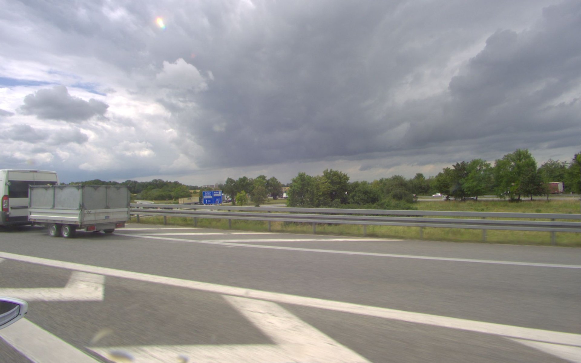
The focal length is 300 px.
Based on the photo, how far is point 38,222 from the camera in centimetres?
1192

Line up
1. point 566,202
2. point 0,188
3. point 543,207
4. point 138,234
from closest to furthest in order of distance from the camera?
point 138,234 → point 0,188 → point 543,207 → point 566,202

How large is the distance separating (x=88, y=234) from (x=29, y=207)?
3.10 m

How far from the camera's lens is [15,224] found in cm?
1139

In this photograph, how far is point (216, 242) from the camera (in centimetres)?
914

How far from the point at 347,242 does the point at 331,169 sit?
57.9 metres

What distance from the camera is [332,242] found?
9.46 metres

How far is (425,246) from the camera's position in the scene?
878 centimetres

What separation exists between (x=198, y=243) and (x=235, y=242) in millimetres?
1113

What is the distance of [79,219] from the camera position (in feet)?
32.0

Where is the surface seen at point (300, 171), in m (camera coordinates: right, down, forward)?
(1.94, -3.15, 63.15)

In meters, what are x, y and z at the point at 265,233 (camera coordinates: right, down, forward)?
(-0.99, 1.73, 11.46)

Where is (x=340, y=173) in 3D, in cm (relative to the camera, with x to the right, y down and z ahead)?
(1135, -299, 6816)

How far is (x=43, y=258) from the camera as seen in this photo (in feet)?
22.0

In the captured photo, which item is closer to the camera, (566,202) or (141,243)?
(141,243)

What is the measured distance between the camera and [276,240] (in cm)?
975

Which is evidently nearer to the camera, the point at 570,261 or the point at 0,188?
the point at 570,261

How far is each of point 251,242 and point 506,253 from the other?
7.04 m

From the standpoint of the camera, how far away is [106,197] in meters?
9.95

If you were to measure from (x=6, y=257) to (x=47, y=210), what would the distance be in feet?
13.8

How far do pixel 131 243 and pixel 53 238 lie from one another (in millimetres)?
3086

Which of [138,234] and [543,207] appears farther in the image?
[543,207]

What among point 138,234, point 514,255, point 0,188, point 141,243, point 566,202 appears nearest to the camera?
point 514,255
